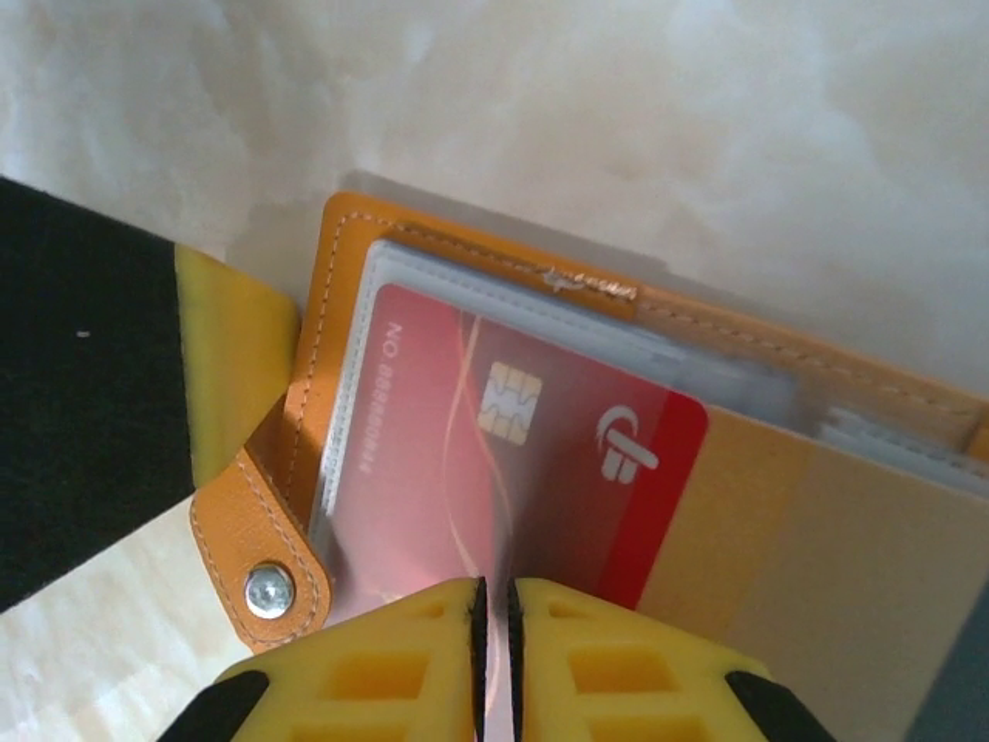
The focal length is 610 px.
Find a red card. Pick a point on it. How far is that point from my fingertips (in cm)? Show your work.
Where the fingertips would meet: pixel (498, 607), depth ~ 9.3 cm
Red card: pixel (506, 456), depth ~ 9.2 cm
Forward = object depth - fingertip depth = 9.2 - 9.3 = -0.1 cm
Right of the fingertips ~ 0.1 cm
Down from the fingertips ~ -2.3 cm
Straight-line distance = sqrt(forward**2 + right**2 + down**2) = sqrt((-0.1)**2 + 0.1**2 + (-2.3)**2) = 2.3 cm
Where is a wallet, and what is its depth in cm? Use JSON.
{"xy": [819, 521], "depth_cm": 7.5}
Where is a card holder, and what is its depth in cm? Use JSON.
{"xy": [770, 487], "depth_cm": 7.6}
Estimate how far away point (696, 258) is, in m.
0.09
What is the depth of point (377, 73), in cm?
10.4
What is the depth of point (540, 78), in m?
0.09
